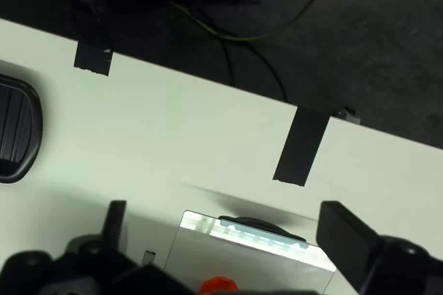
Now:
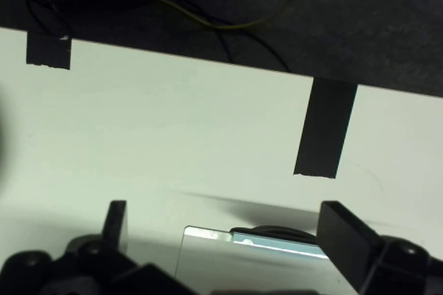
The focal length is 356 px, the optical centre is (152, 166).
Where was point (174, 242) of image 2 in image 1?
[174, 222]
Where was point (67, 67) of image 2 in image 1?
[106, 73]
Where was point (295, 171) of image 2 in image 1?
[274, 177]
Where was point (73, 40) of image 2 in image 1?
[114, 53]
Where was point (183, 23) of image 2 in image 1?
[192, 29]
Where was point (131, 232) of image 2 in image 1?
[138, 211]
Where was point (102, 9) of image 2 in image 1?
[119, 6]
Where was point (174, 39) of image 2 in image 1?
[182, 43]
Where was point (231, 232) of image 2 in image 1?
[219, 219]
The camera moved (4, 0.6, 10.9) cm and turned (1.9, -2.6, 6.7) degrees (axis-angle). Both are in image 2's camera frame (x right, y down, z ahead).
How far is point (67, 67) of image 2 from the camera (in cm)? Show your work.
Same point in image 1: (106, 73)
Lens distortion: small
Without the rotation = (106, 73) rotated by (-1.9, 2.6, -6.7) degrees = (113, 91)
Disparity in x = 113 − 67 = 46 px
Pixels from centre = 113 − 152 = -39 px
Depth = (focal length × move right − pixels from centre × move ahead) ÷ disparity = (356 × 4 − (-39) × 10.9) ÷ 46 = (1424 − (-425.1)) ÷ 46 = 1849.1 ÷ 46 = 40.2 cm
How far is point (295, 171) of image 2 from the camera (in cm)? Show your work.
Same point in image 1: (274, 177)
Lens distortion: small
Without the rotation = (274, 177) rotated by (-1.9, 2.6, -6.7) degrees = (294, 174)
Disparity in y = 174 − 171 = 3 px, too small to triangulate
Depth by eye ≈ 43.3 cm
